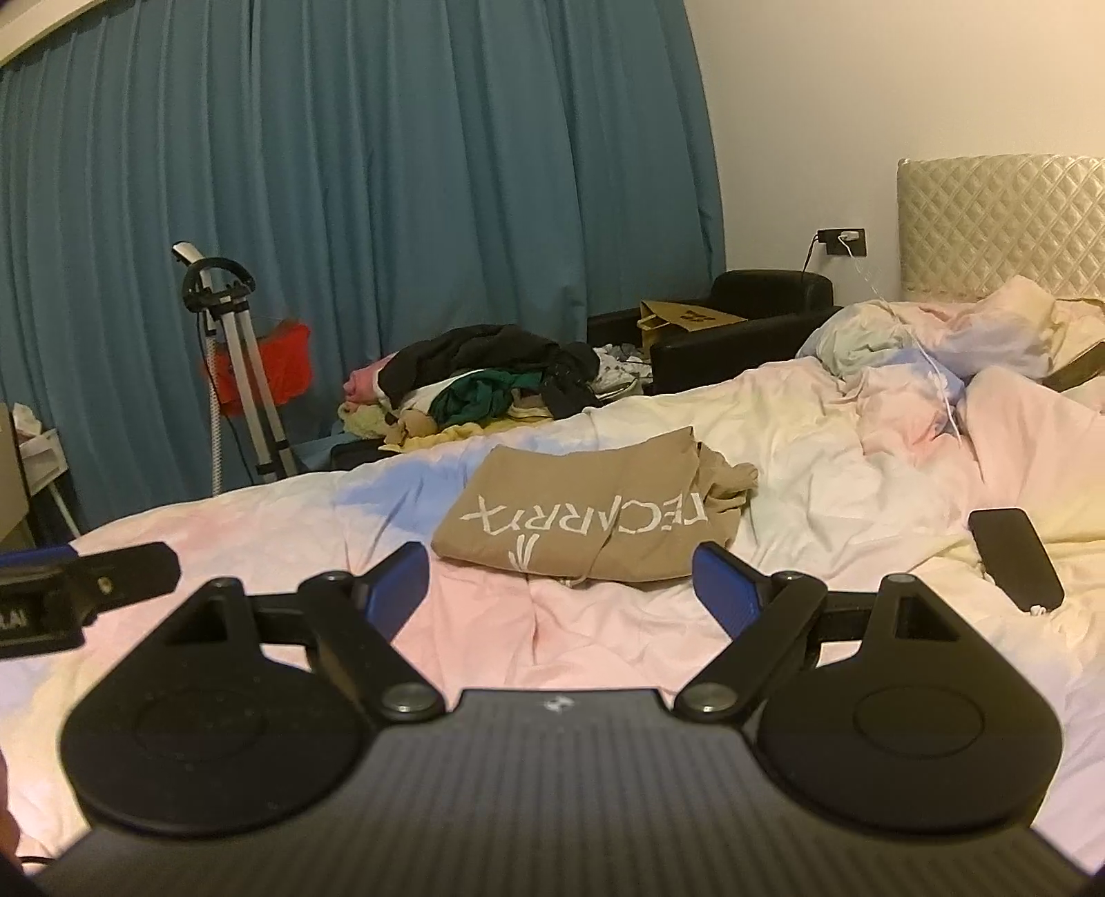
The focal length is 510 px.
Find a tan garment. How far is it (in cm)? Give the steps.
Position in the image: (623, 515)
Edges: (439, 527), (746, 496)
Apparent size = √((746 − 439)² + (527 − 496)²) = 309 px
True size ≈ 29.4 cm
Distance from the camera = focal length × true size / apparent size = 510 × 29.4 / 309 = 48.5 cm
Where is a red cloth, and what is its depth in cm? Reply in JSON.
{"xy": [285, 359], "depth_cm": 122.0}
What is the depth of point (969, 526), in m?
0.342
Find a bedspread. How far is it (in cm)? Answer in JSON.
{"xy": [865, 490], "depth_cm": 43.1}
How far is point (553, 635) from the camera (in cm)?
34.7
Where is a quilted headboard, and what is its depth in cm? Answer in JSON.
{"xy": [976, 219], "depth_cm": 79.4}
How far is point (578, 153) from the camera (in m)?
1.626
